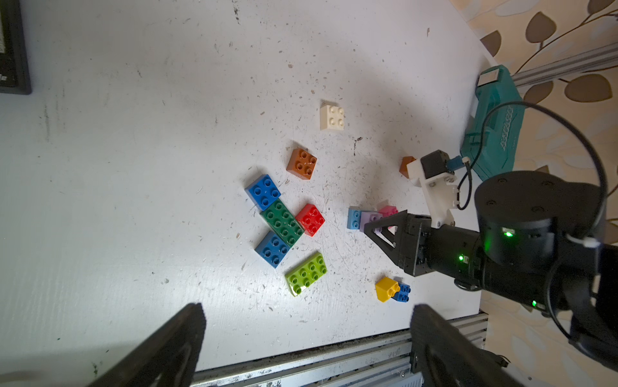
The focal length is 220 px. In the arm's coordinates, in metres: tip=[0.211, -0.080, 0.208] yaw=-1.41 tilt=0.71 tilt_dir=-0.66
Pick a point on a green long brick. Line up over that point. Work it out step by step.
Green long brick: pixel (277, 216)
Spot straight below the gripper: (221, 236)
Offset right in the image ≈ 0.069 m
Offset up in the image ≈ 0.020 m
Image right, in the arm's axes = (cos(yaw), sin(yaw)) = (cos(-1.41), sin(-1.41)) = (0.160, -0.987)
Image up, in the arm's axes = (-sin(yaw), cos(yaw)) = (0.987, 0.160)
Move = offset right · image right + offset up · image up = 0.069 · (0.160, -0.987) + 0.020 · (0.987, 0.160) = (0.031, -0.065) m
New position = tip + move = (0.211, -0.080) + (0.031, -0.065) = (0.242, -0.145) m
Length of the move = √(0.031² + (-0.065)²) = 0.072 m
Lined up already (within 0.02 m)? 0.072 ≥ 0.02, so no
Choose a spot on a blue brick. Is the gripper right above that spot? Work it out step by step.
Blue brick: pixel (262, 191)
Spot straight below the gripper: (221, 236)
Offset right in the image ≈ 0.045 m
Offset up in the image ≈ 0.051 m
Image right, in the arm's axes = (cos(yaw), sin(yaw)) = (cos(-1.41), sin(-1.41)) = (0.160, -0.987)
Image up, in the arm's axes = (-sin(yaw), cos(yaw)) = (0.987, 0.160)
Move = offset right · image right + offset up · image up = 0.045 · (0.160, -0.987) + 0.051 · (0.987, 0.160) = (0.058, -0.036) m
New position = tip + move = (0.211, -0.080) + (0.058, -0.036) = (0.269, -0.116) m
Length of the move = √(0.058² + (-0.036)²) = 0.068 m
Lined up (within 0.02 m)? 0.068 ≥ 0.02, so no
